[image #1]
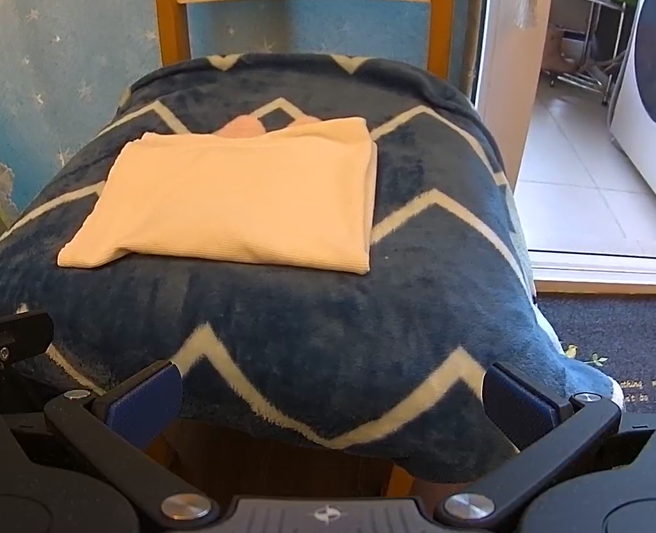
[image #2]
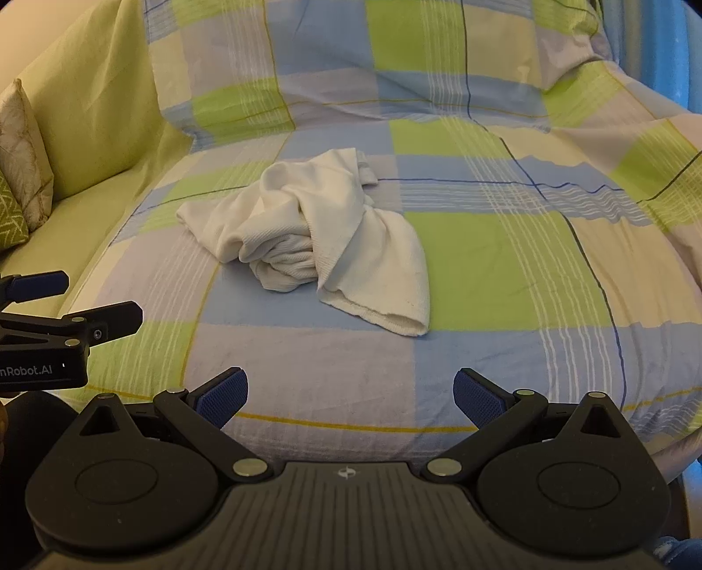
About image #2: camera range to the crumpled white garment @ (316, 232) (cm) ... 23.9
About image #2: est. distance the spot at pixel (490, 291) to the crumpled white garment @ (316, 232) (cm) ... 14.2
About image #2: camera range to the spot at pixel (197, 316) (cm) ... 25.3
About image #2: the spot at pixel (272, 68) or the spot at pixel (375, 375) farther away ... spot at pixel (272, 68)
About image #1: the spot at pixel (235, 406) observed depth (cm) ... 23.9
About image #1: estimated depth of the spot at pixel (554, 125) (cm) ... 143.0
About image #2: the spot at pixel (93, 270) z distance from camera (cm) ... 33.9
